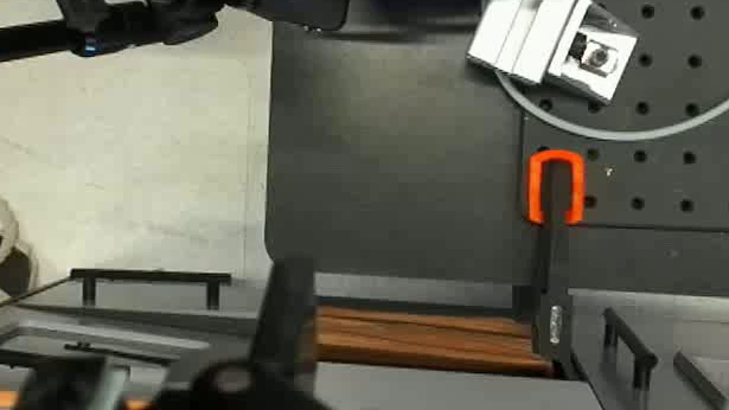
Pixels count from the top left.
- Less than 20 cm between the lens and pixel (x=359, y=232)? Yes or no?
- No
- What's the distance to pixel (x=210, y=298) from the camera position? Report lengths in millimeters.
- 1154 mm
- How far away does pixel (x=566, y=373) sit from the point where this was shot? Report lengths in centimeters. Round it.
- 93 cm
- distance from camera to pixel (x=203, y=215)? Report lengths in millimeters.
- 1340 mm
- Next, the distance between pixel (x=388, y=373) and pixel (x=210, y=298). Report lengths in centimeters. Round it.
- 37 cm
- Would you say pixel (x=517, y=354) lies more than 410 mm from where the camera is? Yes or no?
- Yes
